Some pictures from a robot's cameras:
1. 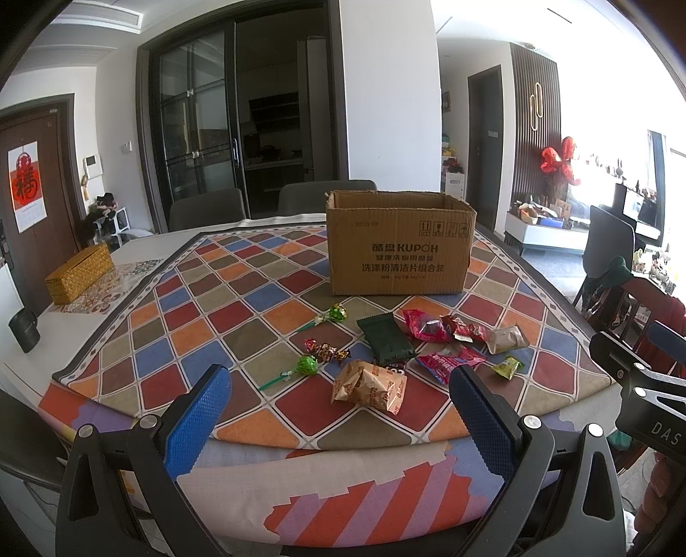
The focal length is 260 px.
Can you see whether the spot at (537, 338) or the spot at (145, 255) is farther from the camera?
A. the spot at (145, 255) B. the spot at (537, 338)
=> A
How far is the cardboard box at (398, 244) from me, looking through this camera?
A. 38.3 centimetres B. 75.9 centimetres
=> A
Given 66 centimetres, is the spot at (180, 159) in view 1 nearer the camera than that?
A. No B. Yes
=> A
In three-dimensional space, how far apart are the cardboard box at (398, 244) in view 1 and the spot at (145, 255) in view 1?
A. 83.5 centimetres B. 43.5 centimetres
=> A
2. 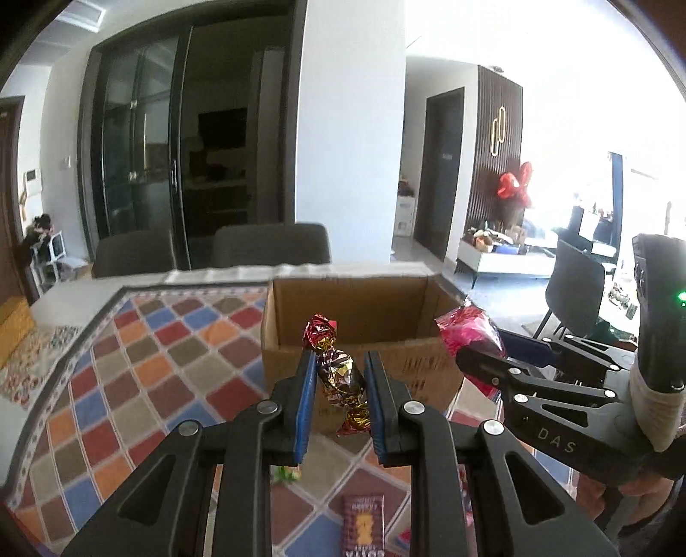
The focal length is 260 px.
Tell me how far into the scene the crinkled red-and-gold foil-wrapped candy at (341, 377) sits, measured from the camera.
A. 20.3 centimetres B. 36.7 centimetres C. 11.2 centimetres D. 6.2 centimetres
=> C
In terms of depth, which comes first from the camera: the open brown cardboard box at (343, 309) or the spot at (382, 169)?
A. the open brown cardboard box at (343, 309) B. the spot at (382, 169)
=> A
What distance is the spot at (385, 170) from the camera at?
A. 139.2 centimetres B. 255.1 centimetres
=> A
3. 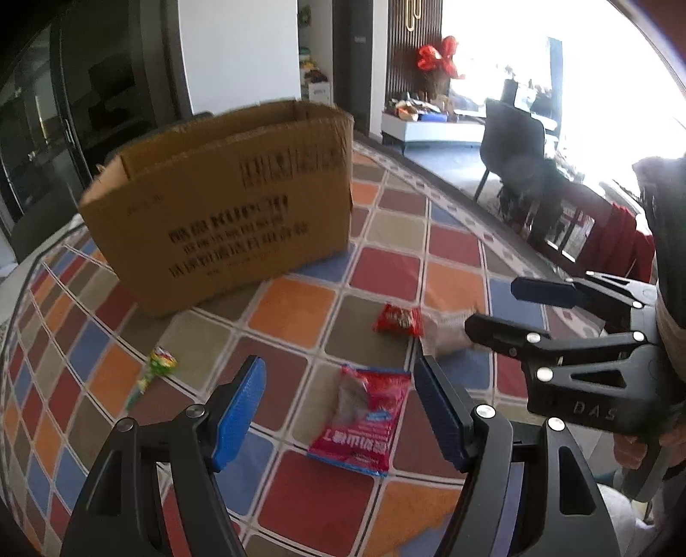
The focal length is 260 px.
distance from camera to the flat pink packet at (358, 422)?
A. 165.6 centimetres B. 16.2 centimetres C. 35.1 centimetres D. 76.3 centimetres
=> B
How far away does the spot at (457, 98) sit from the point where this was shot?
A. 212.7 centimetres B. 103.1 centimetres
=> A
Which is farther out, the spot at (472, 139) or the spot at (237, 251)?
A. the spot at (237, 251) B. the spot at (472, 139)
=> B
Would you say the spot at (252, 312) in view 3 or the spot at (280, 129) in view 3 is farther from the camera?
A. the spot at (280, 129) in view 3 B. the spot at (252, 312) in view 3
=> B
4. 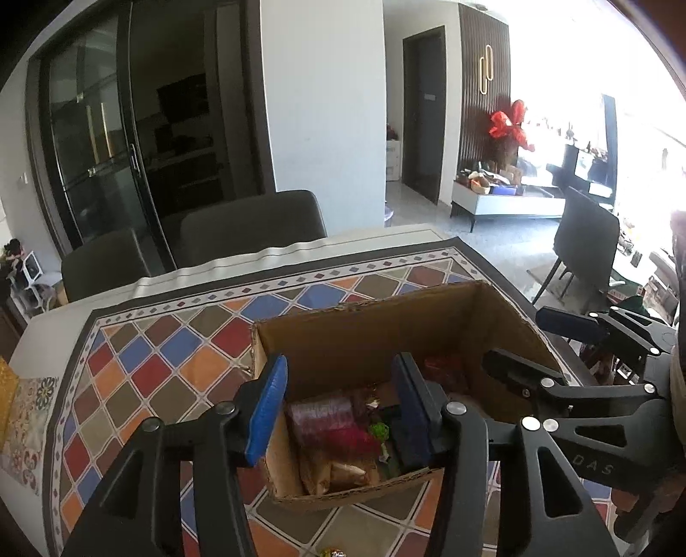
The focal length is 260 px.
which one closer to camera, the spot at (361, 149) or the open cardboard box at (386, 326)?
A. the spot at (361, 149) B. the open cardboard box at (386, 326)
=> B
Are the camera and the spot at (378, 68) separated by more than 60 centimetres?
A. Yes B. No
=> A
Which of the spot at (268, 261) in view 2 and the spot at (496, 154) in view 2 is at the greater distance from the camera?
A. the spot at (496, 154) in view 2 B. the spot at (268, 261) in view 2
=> A
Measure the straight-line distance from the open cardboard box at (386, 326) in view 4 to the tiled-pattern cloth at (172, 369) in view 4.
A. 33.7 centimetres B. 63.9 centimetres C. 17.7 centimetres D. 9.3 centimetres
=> A
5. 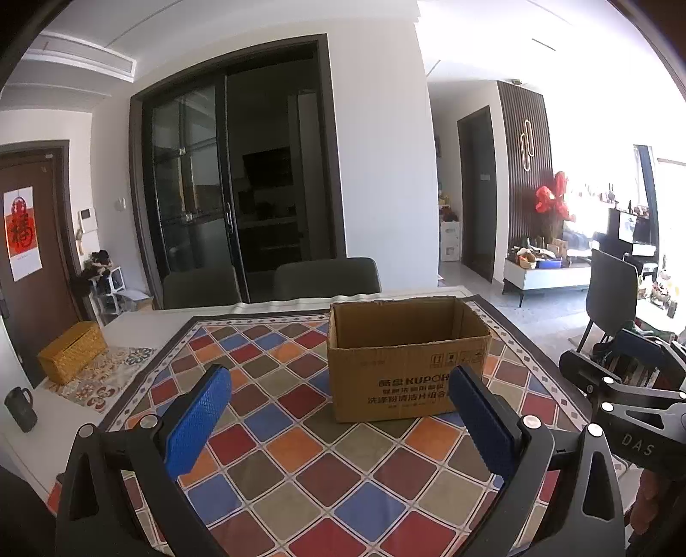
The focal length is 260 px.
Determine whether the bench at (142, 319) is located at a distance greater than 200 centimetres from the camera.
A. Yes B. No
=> B
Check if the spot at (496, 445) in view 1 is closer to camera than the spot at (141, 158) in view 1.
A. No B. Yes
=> B
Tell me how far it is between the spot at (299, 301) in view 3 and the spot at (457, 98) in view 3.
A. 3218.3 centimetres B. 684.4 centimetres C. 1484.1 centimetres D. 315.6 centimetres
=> D
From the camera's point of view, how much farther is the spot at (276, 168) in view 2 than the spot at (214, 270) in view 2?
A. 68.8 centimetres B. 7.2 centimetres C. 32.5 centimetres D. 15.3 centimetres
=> A
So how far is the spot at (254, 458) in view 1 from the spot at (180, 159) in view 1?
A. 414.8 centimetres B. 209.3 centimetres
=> B
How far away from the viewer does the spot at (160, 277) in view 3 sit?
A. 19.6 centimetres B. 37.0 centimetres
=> A
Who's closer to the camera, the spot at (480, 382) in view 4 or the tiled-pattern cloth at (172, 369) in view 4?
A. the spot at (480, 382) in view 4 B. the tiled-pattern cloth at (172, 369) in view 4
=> A
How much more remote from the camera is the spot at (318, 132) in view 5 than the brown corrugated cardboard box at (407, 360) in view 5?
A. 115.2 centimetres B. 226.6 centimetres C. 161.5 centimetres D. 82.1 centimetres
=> A
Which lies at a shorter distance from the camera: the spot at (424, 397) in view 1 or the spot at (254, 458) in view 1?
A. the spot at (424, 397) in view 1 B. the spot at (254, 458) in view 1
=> B
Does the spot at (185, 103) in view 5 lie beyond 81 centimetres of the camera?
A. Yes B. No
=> A
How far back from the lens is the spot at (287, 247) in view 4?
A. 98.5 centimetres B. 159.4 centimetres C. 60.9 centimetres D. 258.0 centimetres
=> C
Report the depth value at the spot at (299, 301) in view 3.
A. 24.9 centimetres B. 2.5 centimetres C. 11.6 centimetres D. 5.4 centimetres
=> A
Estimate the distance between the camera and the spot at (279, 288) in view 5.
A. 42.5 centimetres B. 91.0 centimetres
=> B
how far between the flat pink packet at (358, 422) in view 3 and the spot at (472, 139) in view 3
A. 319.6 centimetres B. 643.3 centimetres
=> A
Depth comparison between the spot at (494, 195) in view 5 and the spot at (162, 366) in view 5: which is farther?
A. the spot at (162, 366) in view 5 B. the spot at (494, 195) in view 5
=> B
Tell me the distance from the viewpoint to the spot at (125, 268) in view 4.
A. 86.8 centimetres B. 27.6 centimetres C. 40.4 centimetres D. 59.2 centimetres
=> D
